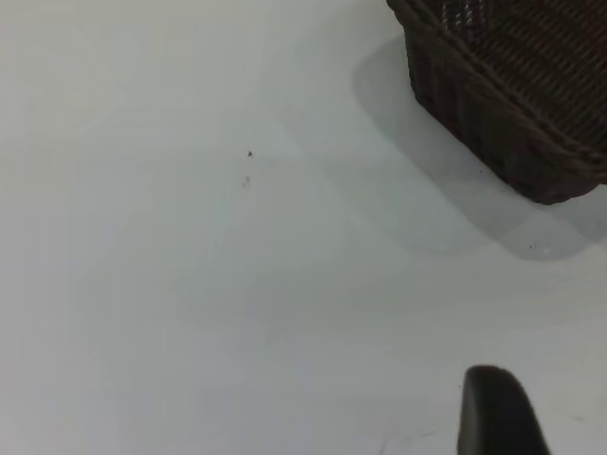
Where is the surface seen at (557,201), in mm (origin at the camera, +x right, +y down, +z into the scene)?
(161, -17, 477)

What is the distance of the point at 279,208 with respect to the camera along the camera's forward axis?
0.494m

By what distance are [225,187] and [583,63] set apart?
0.877 ft

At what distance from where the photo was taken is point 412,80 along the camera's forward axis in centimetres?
51.7

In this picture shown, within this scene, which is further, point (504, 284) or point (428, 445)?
point (504, 284)

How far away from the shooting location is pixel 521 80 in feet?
1.743

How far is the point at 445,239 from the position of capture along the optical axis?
0.479m

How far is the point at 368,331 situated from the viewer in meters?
0.452

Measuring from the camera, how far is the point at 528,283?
463 millimetres

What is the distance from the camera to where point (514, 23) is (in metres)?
0.554

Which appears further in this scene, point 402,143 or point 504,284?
point 402,143

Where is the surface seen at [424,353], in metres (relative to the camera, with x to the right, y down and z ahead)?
(0.072, 0.075, 0.444)

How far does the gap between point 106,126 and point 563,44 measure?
32.9cm

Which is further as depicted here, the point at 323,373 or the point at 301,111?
the point at 301,111

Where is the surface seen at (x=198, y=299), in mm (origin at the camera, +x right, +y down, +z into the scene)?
(-65, 45, 466)

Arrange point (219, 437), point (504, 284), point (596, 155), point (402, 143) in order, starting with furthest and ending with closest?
point (402, 143) → point (504, 284) → point (219, 437) → point (596, 155)

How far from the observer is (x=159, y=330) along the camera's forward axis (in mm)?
457

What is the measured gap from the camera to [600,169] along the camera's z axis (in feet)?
1.272

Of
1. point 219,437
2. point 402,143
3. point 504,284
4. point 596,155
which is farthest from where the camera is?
point 402,143

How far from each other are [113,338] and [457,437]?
210 mm

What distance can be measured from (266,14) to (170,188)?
162 millimetres

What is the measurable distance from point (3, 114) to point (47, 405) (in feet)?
0.705

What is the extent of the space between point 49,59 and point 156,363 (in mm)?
250
